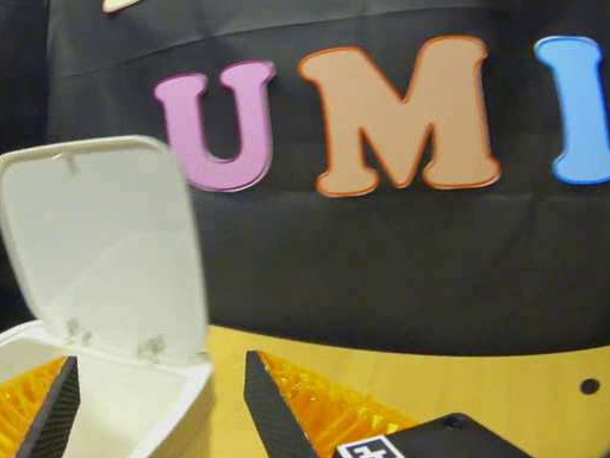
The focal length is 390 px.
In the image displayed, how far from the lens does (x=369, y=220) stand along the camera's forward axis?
929 millimetres

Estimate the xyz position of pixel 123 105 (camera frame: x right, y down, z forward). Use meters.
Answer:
(-0.516, -0.427, 1.031)

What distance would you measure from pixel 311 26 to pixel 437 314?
0.83 metres

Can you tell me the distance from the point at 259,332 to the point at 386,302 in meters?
0.36

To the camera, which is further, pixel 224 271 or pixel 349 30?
pixel 224 271

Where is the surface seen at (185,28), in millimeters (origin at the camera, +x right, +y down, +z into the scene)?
(-287, -646, 949)

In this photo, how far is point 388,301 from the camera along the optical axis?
964 mm

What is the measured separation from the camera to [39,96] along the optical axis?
111.3cm

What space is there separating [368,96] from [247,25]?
370 millimetres

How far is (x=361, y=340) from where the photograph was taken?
39.46 inches

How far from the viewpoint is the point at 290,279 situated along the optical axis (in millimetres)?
1011

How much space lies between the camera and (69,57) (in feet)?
3.35

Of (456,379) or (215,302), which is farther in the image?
(215,302)

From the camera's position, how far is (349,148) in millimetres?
904

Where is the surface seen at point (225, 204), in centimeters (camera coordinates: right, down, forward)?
(-20.6, -7.4, 101.9)

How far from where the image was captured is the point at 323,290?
993mm

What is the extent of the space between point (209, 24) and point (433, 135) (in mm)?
668

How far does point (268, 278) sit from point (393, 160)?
1.502ft

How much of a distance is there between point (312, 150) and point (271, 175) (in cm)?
12.7

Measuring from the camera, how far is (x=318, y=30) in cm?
84.6

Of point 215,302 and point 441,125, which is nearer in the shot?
point 441,125
